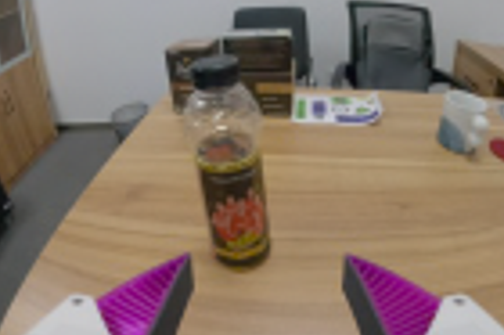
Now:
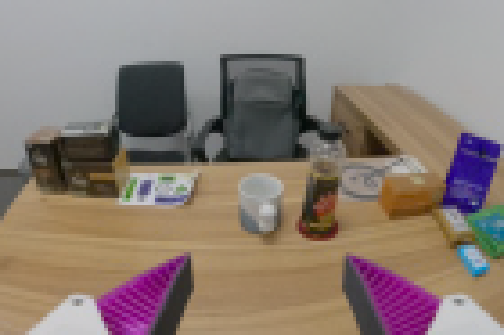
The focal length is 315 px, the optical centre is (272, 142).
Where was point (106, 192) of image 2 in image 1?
[276, 109]
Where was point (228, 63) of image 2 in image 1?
[356, 8]
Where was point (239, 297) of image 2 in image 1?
[470, 213]
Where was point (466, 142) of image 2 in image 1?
out of view
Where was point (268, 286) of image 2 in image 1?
[491, 202]
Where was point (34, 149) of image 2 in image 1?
[179, 57]
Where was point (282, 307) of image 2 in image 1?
out of view
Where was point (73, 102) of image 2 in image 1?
hidden
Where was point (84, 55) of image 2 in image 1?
[190, 1]
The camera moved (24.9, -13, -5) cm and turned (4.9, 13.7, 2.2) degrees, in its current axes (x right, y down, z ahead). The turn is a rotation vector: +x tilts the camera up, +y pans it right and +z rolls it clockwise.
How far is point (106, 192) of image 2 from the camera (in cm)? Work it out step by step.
Match in image 1: (276, 109)
Lens distortion: too large to triangulate
Depth ≈ 67.5 cm
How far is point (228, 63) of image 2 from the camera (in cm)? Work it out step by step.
Match in image 1: (356, 8)
Lens distortion: too large to triangulate
Depth ≈ 149.2 cm
